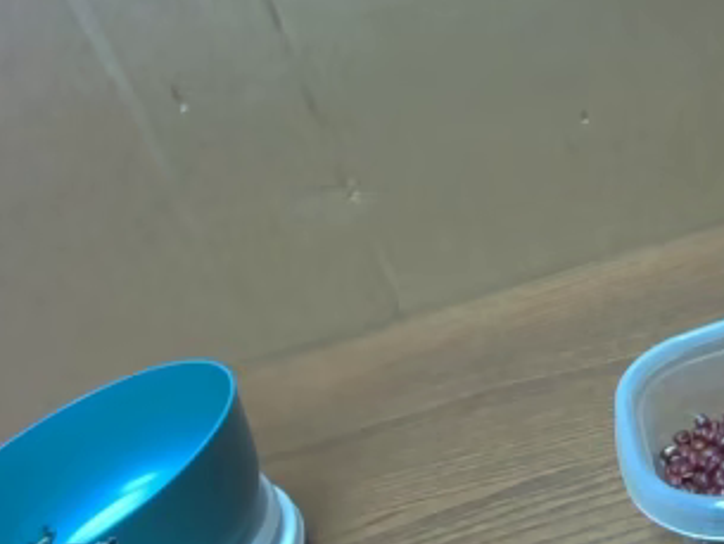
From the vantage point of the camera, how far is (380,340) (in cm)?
64.5

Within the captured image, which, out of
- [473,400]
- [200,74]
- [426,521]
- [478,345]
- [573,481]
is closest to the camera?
[573,481]

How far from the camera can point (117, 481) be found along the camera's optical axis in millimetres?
471

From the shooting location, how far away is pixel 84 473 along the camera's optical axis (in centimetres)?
46.7

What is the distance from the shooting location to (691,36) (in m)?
0.528

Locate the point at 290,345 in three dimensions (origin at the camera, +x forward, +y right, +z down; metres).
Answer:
(0.696, -0.059, 0.065)

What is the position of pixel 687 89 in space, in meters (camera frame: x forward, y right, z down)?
(0.542, 0.240, -0.136)

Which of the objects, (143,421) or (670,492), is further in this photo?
(143,421)

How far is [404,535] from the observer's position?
0.404m

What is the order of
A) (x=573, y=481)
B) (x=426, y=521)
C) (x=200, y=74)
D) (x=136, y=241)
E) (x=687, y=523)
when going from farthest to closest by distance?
(x=136, y=241), (x=200, y=74), (x=426, y=521), (x=573, y=481), (x=687, y=523)

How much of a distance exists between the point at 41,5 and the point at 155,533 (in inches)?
17.69

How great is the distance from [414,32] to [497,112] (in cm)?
8.4

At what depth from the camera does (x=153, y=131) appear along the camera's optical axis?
0.650 meters

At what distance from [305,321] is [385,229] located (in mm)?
114

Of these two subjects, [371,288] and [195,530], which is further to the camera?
[371,288]

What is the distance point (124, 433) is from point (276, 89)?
0.282 metres

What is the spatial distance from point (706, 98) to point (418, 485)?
0.351 metres

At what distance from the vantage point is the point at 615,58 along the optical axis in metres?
0.547

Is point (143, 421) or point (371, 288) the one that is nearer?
point (143, 421)

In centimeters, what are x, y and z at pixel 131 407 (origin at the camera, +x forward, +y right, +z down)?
(47.0, -12.8, 7.8)

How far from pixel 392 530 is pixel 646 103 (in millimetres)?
358

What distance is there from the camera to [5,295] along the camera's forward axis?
2.421 feet

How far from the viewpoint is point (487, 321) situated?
588 mm
